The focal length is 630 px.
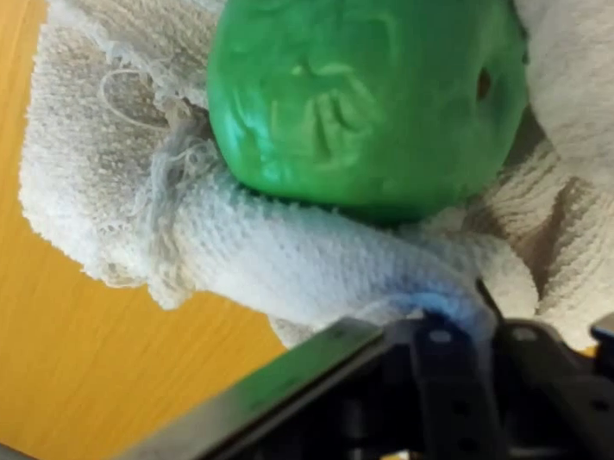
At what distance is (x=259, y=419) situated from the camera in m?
0.099

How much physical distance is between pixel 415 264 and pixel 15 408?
1.215ft

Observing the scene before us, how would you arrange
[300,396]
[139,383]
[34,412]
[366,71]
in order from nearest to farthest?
[300,396], [366,71], [139,383], [34,412]

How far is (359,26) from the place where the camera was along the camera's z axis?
0.140m

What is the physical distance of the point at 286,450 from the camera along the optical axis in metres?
0.100

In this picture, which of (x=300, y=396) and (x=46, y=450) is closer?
(x=300, y=396)

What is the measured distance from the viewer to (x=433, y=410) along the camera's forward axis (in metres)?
0.094

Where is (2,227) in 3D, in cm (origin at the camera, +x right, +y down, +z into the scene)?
(-14.5, -0.1, 31.0)

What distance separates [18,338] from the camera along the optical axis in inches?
14.59

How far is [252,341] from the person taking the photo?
0.324m

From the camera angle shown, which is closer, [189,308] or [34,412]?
[189,308]

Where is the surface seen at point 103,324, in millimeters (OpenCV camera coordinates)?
(-108, 51, 343)

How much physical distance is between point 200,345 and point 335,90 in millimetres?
225

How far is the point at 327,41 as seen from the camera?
0.465 feet

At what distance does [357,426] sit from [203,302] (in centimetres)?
20.1

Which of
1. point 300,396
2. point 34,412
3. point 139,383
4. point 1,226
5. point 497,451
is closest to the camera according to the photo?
point 497,451

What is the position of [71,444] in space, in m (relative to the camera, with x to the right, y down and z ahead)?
(-0.162, 0.148, 0.445)

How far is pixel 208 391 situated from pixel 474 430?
0.965ft

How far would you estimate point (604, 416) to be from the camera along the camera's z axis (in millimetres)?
91

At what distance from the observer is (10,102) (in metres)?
0.258

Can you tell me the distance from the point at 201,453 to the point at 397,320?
6.6 centimetres

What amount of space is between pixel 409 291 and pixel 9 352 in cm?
31.3

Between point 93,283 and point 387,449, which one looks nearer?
point 387,449
